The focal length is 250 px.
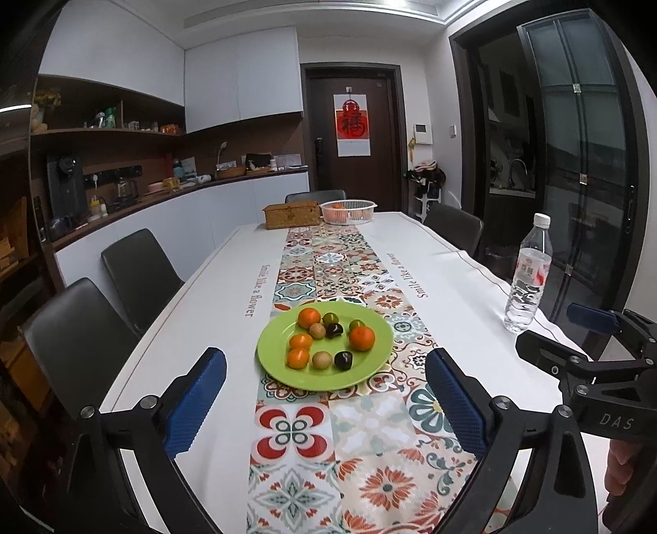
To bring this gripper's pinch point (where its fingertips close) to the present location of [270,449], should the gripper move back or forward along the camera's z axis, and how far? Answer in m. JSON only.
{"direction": "forward", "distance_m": 0.115}

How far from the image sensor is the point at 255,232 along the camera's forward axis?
1.122 m

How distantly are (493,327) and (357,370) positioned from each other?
287 mm

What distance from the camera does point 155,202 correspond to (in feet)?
3.841

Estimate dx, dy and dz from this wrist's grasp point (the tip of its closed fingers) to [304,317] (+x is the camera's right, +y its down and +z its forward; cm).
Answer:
(-3.7, 3.2, 30.8)

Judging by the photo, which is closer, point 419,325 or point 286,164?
point 419,325

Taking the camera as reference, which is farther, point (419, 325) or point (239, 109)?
point (239, 109)

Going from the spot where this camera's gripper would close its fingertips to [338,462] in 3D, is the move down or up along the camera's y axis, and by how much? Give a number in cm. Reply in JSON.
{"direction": "down", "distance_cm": 16.9}

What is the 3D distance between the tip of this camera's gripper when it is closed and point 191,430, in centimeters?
8.0

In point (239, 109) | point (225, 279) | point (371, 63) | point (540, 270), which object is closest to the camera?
point (540, 270)

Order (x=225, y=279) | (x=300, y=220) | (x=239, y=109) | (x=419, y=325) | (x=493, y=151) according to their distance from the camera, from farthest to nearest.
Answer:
(x=493, y=151) → (x=239, y=109) → (x=300, y=220) → (x=225, y=279) → (x=419, y=325)

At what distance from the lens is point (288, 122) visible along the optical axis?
6.429ft

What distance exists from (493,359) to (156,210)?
1588 mm

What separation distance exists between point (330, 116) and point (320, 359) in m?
2.462

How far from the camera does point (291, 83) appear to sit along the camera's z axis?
61.47 inches

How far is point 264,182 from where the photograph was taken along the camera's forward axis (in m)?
1.930

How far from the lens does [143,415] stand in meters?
0.059

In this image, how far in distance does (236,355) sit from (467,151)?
2.090 metres

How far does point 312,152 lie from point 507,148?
2.214 meters

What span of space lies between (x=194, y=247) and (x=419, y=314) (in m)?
1.658

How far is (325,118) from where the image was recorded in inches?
83.47

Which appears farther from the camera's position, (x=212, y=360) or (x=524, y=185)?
(x=524, y=185)

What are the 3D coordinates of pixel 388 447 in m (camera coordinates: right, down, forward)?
(0.073, 0.194, 0.238)

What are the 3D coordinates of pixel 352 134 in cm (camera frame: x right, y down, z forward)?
(26.3, -143.2, 221.2)

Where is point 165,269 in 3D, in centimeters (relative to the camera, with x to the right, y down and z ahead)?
(-78.9, -4.7, 106.7)

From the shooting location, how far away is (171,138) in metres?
1.618

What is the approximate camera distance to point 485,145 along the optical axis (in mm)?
1521
